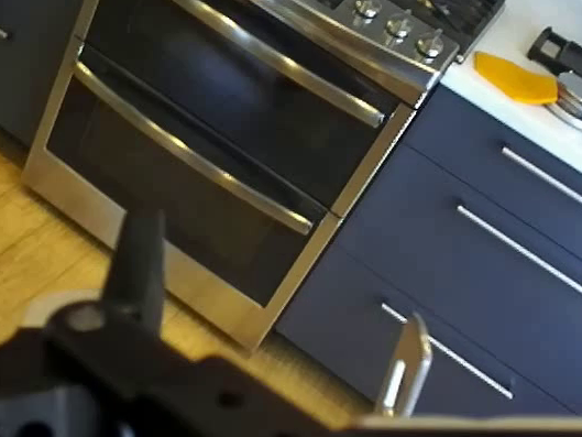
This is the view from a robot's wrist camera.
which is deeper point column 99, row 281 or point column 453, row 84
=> That's point column 99, row 281.
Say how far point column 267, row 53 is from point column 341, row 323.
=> I get 68 cm.
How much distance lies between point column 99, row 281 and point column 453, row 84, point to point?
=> Close to 102 cm.
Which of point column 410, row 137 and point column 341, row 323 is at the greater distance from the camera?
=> Looks like point column 341, row 323.
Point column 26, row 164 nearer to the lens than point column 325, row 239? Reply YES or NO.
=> NO.
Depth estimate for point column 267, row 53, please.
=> Looks like 165 cm.
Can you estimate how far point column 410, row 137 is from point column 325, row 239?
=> Close to 32 cm.
